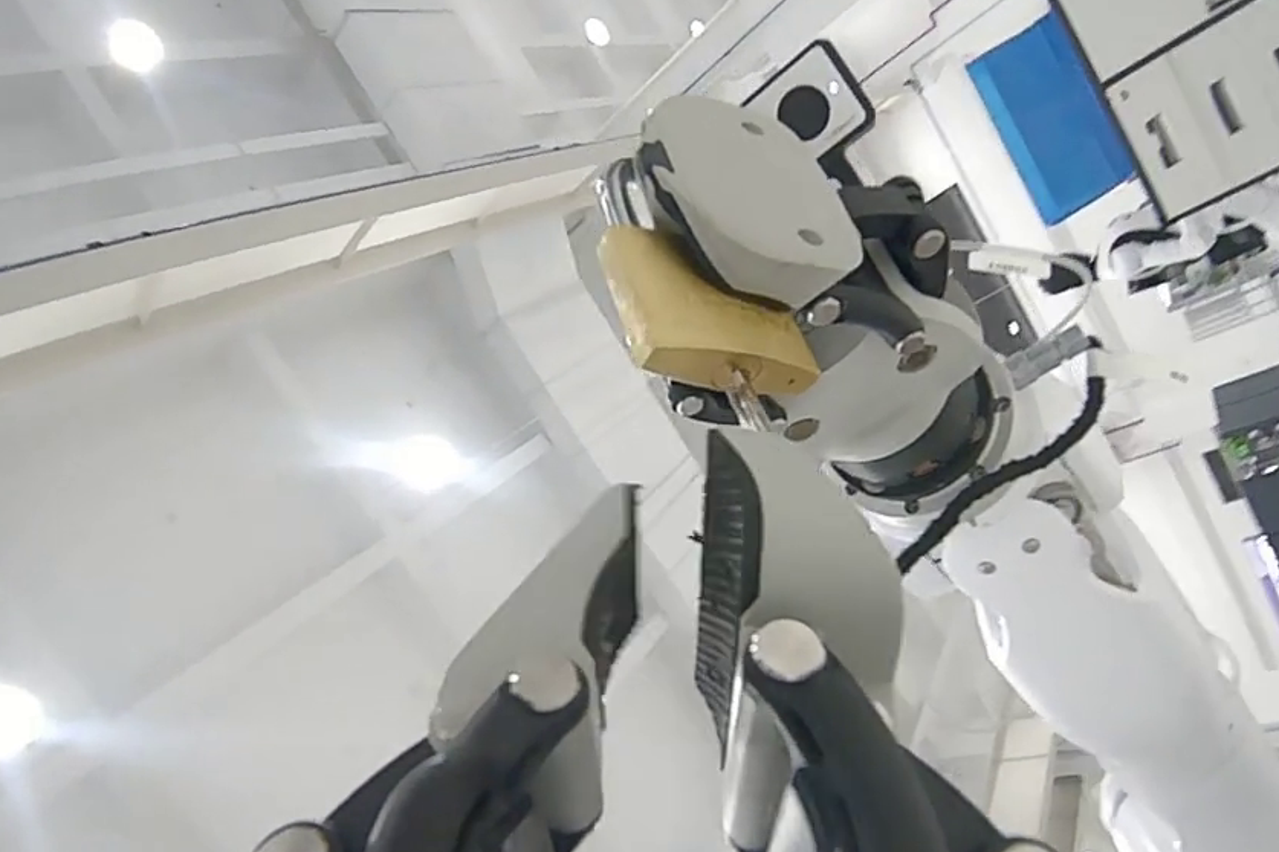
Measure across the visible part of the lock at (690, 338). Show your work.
Actual size ≈ 2.2 cm
Opposite edges: (665, 380), (719, 291)
Size in pixels = √((719 - 665)² + (380 - 291)²) = 104 px
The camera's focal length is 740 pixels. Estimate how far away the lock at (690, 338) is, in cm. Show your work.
Distance = focal length · actual size / size in pixels = 740 · 2.2 / 104 = 15.7 cm
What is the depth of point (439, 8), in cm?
409.1
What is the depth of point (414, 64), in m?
3.892
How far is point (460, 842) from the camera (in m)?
0.071
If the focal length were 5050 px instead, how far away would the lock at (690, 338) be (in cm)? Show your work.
Distance = focal length · actual size / size in pixels = 5050 · 2.2 / 104 = 106.8 cm
